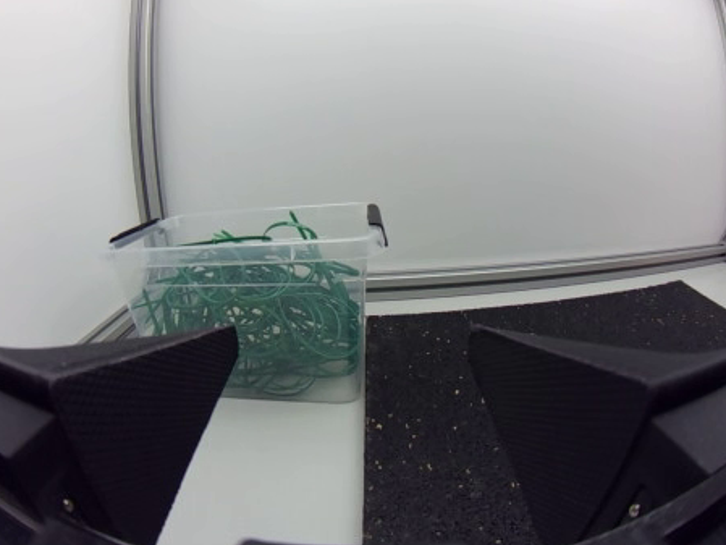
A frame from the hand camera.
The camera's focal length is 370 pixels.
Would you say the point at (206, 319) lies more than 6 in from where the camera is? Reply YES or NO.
YES
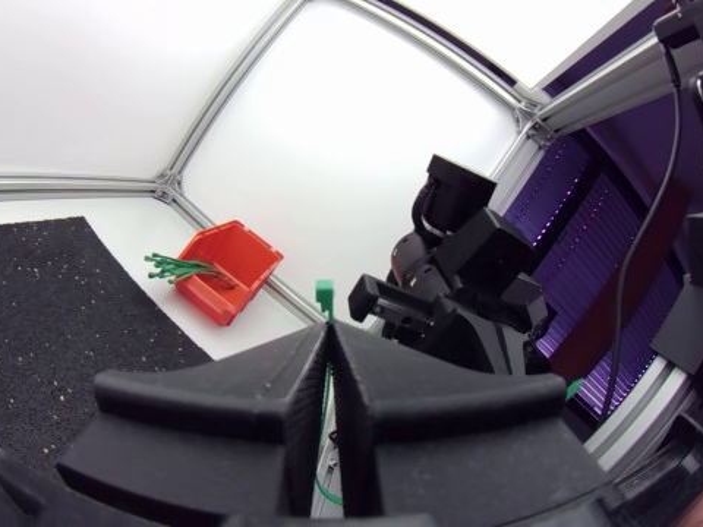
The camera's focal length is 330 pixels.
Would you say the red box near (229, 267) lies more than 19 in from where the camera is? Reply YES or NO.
YES
